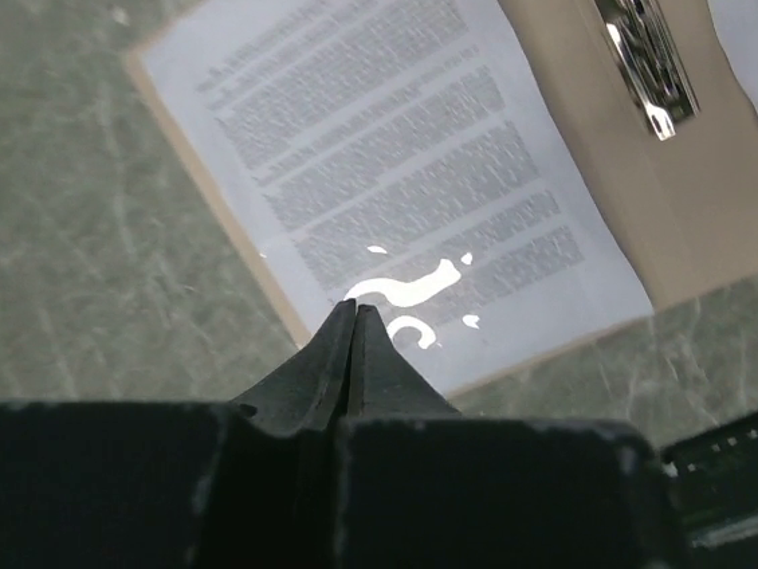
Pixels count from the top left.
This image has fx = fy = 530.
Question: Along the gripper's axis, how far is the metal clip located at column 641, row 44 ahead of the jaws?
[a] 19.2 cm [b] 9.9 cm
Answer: a

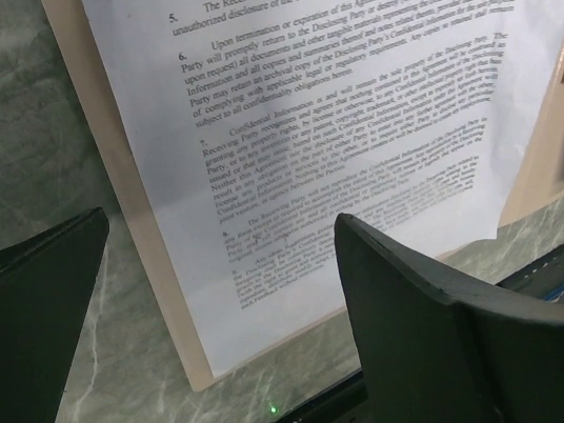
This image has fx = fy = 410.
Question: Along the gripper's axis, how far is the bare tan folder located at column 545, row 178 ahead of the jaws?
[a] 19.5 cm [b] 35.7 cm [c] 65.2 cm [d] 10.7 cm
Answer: d

